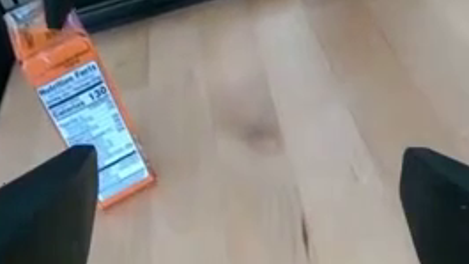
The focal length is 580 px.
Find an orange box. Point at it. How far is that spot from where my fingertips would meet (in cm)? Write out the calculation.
Where the fingertips would meet: pixel (256, 172), depth ≈ 10.9 cm
Orange box: pixel (59, 61), depth ≈ 31.2 cm
Ahead = object depth - fingertip depth = 31.2 - 10.9 = 20.3 cm
Right of the fingertips ≈ -8.7 cm
Down from the fingertips ≈ -2.5 cm
Distance = sqrt(ahead^2 + right^2 + down^2) = sqrt(20.3^2 + (-8.7)^2 + (-2.5)^2) = 22.2 cm
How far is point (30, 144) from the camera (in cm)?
45.6
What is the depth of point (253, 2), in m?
0.528
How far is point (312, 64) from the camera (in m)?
0.435
